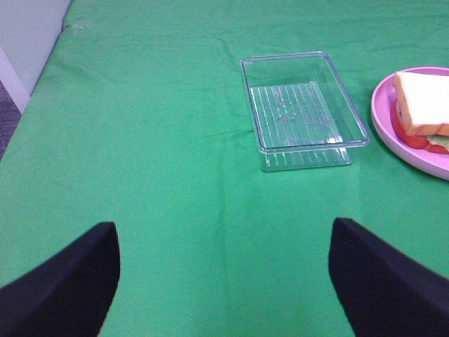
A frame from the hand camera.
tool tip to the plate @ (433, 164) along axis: 27.9cm
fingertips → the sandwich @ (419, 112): 41.2cm
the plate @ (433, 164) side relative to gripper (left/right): Right
